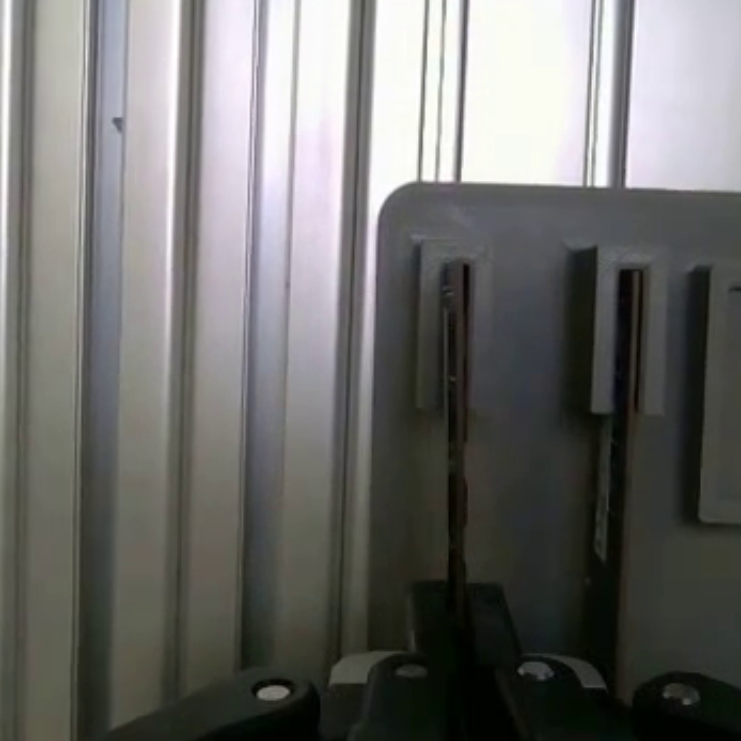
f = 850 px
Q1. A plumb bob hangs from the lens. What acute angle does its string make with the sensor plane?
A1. 86 degrees.

